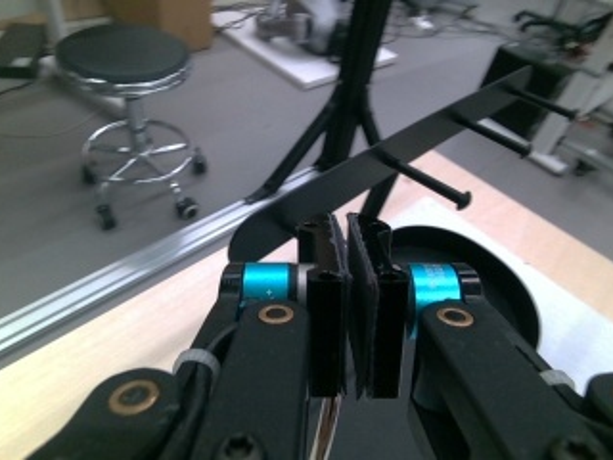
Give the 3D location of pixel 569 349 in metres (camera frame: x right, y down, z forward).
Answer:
(0.227, 0.103, 0.358)

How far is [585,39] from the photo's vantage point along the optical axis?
9.108ft

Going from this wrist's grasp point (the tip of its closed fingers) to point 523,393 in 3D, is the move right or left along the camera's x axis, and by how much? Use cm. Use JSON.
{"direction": "right", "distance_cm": 2.1}

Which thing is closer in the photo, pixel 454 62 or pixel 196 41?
pixel 196 41

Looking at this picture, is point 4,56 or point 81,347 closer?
point 81,347

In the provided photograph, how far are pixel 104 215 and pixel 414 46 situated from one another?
2.118 m

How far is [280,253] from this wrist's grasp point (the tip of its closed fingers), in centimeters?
28.8

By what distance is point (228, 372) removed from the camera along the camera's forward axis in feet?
0.193

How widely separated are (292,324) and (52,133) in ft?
5.419

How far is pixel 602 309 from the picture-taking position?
420mm

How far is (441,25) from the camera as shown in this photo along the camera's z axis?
281.4cm

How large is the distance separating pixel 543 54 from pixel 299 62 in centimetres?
109.4

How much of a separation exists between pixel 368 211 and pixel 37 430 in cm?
25.3

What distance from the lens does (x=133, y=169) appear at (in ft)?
4.284

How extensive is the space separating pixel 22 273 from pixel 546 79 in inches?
77.68

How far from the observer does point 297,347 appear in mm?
64

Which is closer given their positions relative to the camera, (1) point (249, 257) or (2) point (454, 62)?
(1) point (249, 257)

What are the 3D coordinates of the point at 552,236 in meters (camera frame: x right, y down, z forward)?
(0.287, 0.008, 0.487)

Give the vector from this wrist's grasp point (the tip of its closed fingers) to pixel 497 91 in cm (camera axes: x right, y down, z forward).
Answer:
(10.7, -9.2, 13.9)

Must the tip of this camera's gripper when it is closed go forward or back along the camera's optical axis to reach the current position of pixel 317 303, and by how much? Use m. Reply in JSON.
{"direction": "back", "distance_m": 0.031}

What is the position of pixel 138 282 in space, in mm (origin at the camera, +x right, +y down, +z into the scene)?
(-435, 137, 1071)

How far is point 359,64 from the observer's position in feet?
3.975

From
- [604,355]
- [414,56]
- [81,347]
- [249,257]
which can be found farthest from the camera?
[414,56]

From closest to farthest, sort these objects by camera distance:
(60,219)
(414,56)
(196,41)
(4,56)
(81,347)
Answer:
(81,347) < (60,219) < (4,56) < (196,41) < (414,56)

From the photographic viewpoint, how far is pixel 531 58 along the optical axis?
174.9 cm

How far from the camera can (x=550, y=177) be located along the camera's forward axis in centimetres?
173.7

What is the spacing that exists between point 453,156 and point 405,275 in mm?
1776
